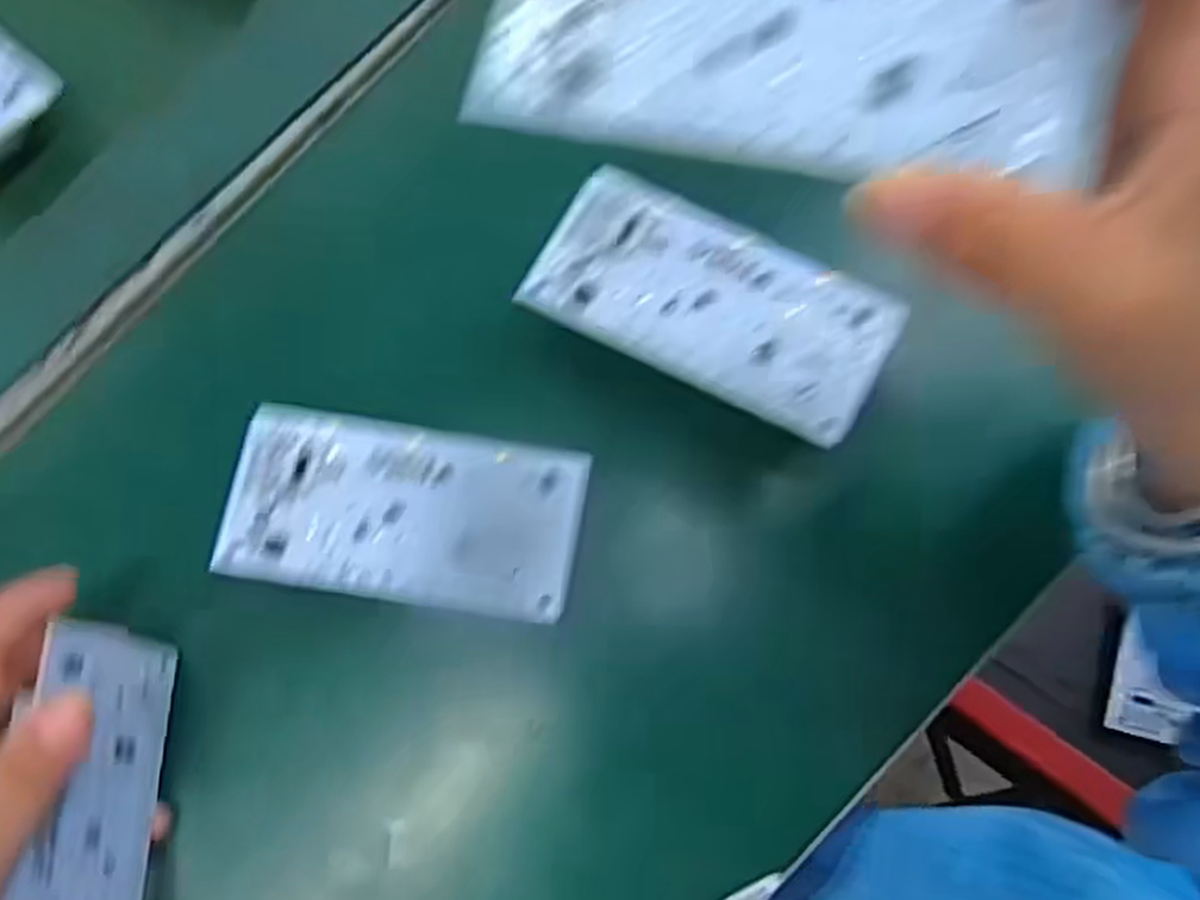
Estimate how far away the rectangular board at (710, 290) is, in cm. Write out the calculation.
Edge pixels: (553, 231), (875, 385)
True size: about 11.9 cm
Size in pixels = sqrt((875 - 553)^2 + (385 - 231)^2) = 357 px
Focal length: about 930 px
Depth = focal length * true size / size in pixels = 930 * 11.9 / 357 = 31.0 cm
